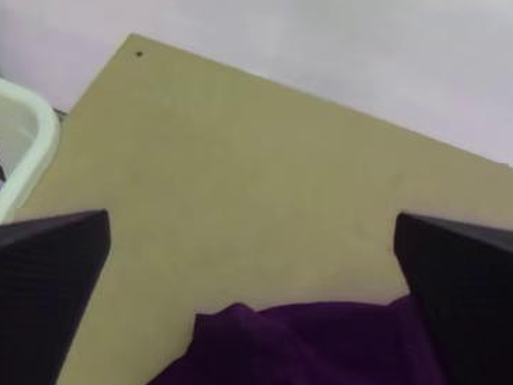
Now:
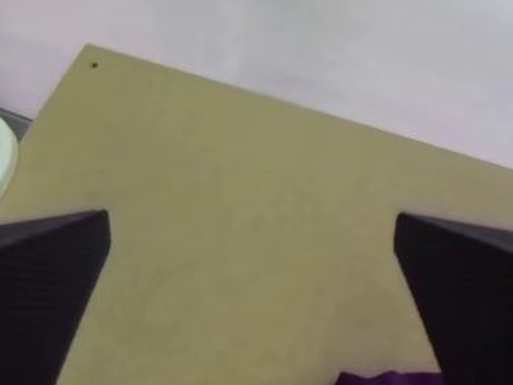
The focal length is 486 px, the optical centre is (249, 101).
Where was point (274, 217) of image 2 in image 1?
[308, 209]
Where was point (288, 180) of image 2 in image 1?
[323, 175]
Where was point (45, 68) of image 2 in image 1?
[78, 58]
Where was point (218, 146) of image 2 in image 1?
[256, 139]
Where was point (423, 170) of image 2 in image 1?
[451, 173]
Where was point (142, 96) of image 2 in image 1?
[183, 86]
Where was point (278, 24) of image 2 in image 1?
[315, 26]
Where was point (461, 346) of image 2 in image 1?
on the gripper
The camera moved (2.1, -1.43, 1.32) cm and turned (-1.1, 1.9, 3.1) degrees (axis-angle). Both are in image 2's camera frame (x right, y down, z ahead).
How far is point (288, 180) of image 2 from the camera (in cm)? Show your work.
Same point in image 1: (323, 175)
Lens distortion: small
With the camera's turn undone = (323, 175) rotated by (1.1, -1.9, -3.1) degrees = (310, 162)
Shift in x = 310 - 288 = 22 px
Pixels from centre = 310 - 249 = 61 px
Depth = (focal length · move right - pixels from centre · move ahead) / shift = (486 · 2.1 - 61 · 1.32) / 22 = (1020.6 - 80.52) / 22 = 940.08 / 22 = 42.7 cm
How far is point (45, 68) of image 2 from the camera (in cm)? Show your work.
Same point in image 1: (78, 58)
Lens distortion: too large to triangulate
Depth ≈ 75.2 cm
